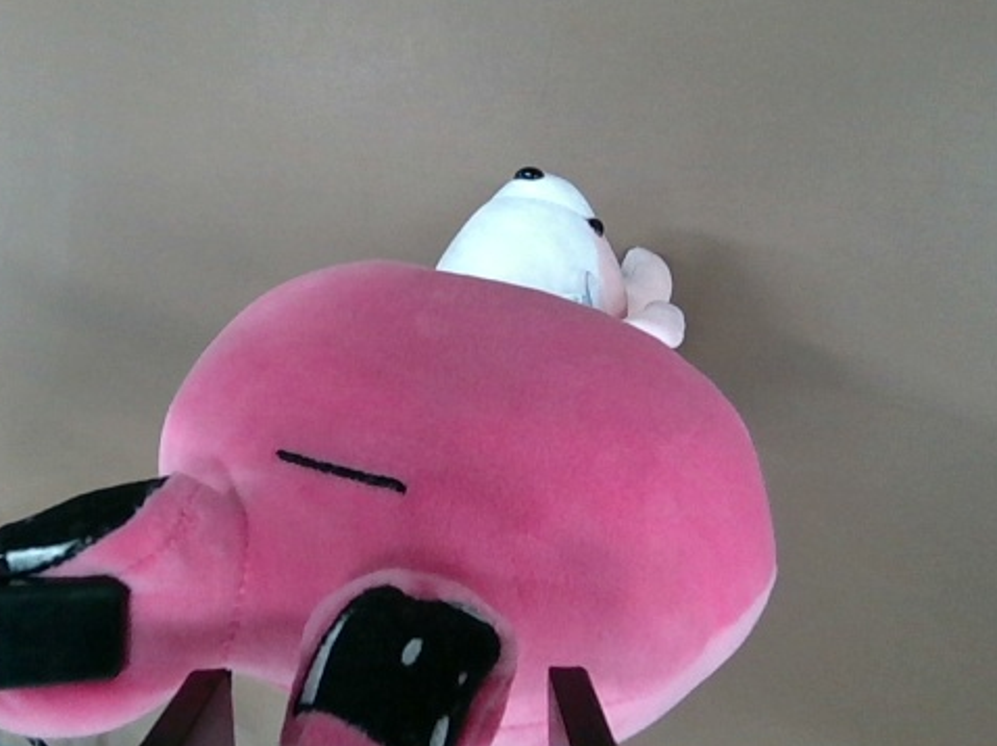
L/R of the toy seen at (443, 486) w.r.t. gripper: Right.
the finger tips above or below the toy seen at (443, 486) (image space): Below.
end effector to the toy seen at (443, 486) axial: 0.037 m.
